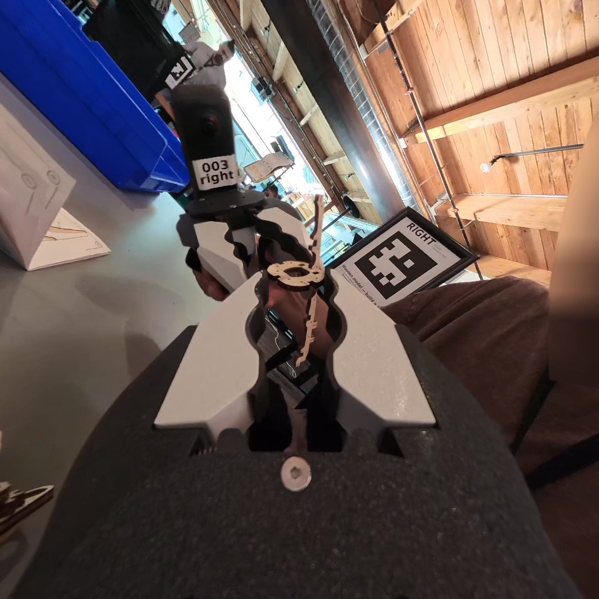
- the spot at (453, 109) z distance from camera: 315.7 cm.
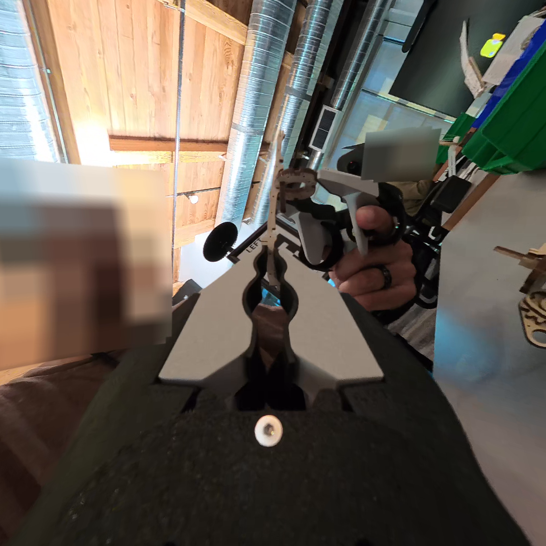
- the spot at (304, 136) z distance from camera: 460.5 cm.
